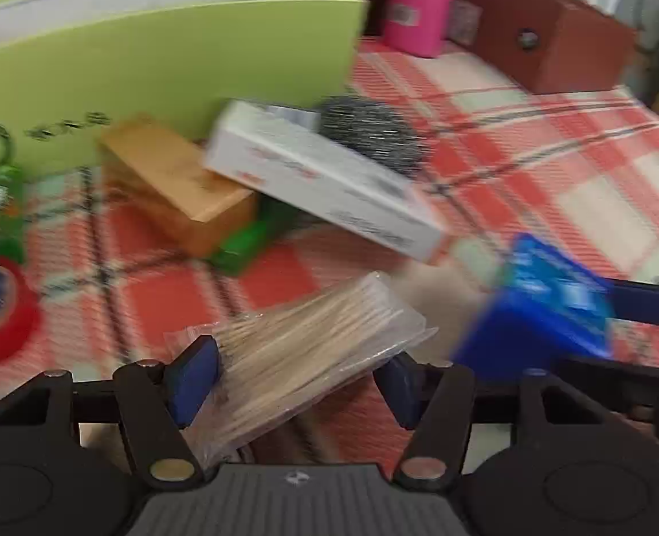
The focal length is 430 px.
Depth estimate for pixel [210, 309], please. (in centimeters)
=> Somewhere near 17.8 cm.
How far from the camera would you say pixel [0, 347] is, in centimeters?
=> Approximately 13.3 cm.
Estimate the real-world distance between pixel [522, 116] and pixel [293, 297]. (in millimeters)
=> Best guess: 304 mm.
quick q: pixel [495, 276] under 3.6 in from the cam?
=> Nope.
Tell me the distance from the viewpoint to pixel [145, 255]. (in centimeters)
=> Estimated at 18.7 cm.
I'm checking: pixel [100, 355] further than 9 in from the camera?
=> Nope.
